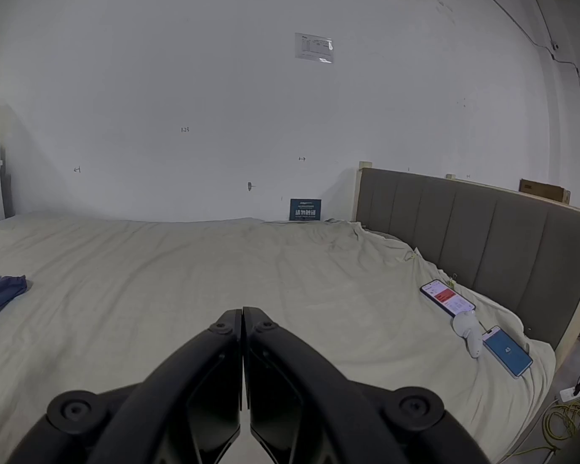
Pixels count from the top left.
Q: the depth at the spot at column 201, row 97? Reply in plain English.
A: Along the camera's viewing axis, the spot at column 201, row 97 is 39.1 inches out.
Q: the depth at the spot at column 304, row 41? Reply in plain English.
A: Along the camera's viewing axis, the spot at column 304, row 41 is 40.3 inches out.
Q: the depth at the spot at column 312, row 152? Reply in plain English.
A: Along the camera's viewing axis, the spot at column 312, row 152 is 48.2 inches out.
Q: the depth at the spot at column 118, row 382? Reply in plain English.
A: Along the camera's viewing axis, the spot at column 118, row 382 is 10.1 inches out.
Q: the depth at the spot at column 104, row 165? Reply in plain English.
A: Along the camera's viewing axis, the spot at column 104, row 165 is 37.7 inches out.
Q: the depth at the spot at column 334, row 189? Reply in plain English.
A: Along the camera's viewing axis, the spot at column 334, row 189 is 51.8 inches out.
